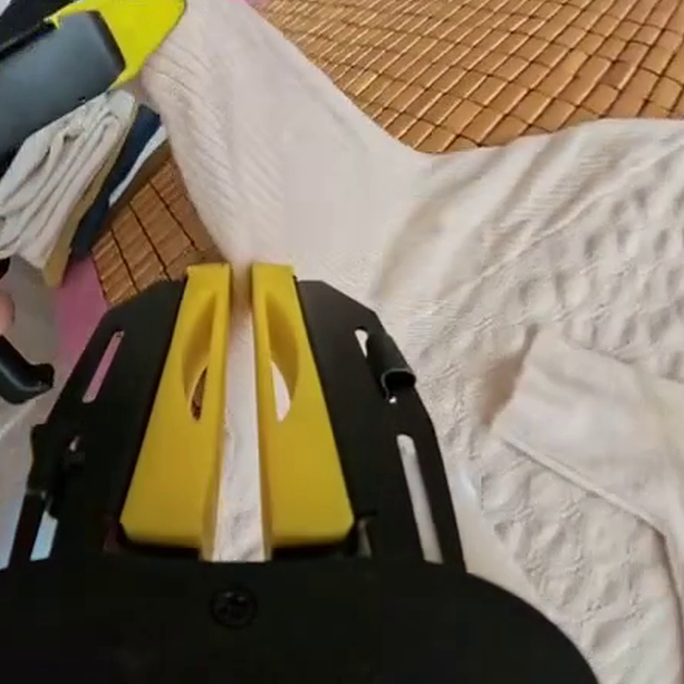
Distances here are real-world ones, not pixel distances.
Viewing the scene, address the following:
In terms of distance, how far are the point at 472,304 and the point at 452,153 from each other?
0.134 meters

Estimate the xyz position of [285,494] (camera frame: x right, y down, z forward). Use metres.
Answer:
(-0.008, 0.025, 0.068)

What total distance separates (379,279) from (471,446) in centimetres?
12.6

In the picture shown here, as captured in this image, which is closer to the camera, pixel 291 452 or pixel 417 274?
pixel 291 452

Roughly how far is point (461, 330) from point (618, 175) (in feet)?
0.542

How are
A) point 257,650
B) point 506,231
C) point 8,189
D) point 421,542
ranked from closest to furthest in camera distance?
1. point 257,650
2. point 421,542
3. point 506,231
4. point 8,189

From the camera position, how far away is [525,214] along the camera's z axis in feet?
0.952

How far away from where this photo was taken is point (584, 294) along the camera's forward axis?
0.262 meters

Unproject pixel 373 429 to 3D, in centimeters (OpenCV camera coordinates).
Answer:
(0.6, 1.6, 8.0)

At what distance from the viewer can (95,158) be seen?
45.3 centimetres

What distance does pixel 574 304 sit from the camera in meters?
0.262

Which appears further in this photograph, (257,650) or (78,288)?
(78,288)

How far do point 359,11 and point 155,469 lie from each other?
673 millimetres

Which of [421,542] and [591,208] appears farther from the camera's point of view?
[591,208]

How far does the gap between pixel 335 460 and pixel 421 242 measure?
0.251 meters

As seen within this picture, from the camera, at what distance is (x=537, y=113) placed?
1.099 feet

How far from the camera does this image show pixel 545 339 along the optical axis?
26.2 centimetres

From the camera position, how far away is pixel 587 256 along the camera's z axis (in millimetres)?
268

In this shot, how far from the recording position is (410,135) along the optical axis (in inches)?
14.96

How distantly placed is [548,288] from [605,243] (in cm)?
5.2

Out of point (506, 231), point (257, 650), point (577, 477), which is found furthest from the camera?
point (506, 231)

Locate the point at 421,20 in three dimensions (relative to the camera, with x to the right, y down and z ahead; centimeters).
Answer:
(12.2, -38.9, 45.2)

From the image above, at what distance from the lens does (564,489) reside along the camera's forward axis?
22.6 cm
